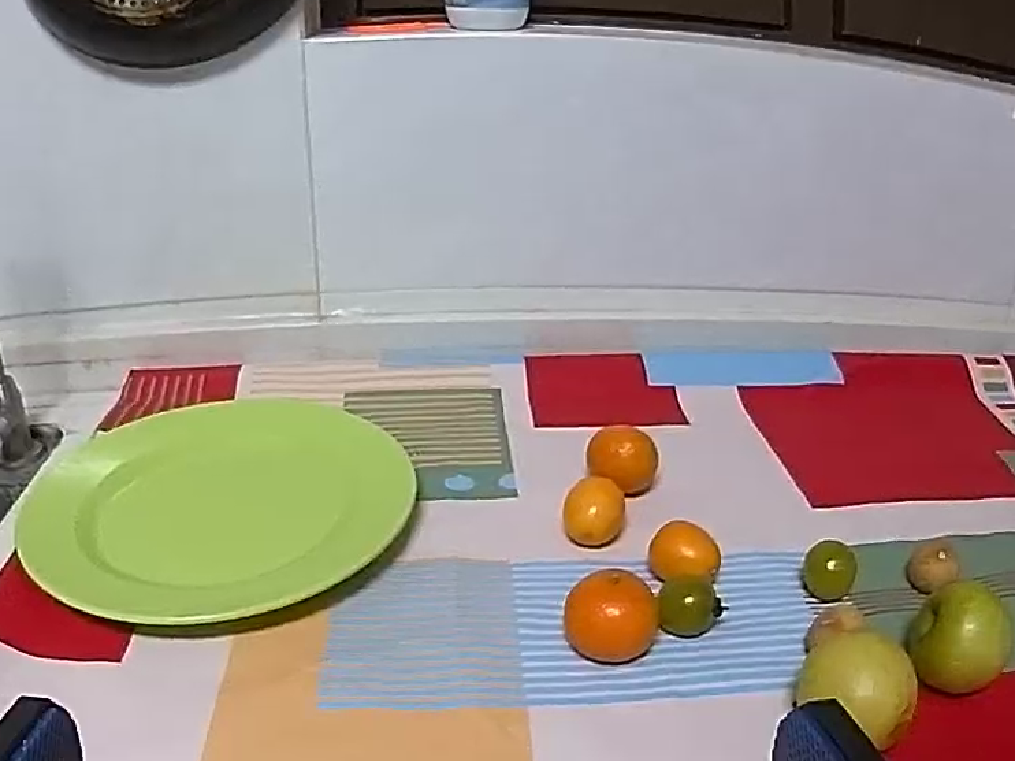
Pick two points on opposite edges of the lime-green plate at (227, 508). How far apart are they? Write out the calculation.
Real size ≈ 21.4 cm
Edge pixels: (18, 552), (415, 473)
Size in the image = √((415 − 18)² + (552 − 473)²) = 405 px
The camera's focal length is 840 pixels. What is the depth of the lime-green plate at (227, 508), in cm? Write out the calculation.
Distance = focal length × real size ÷ size in the image = 840 × 21.4 ÷ 405 = 44.4 cm
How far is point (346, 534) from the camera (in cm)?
41.5
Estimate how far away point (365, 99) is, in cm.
52.6
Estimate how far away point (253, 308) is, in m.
0.602
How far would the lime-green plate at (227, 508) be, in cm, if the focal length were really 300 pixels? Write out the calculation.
Distance = focal length × real size ÷ size in the image = 300 × 21.4 ÷ 405 = 15.9 cm
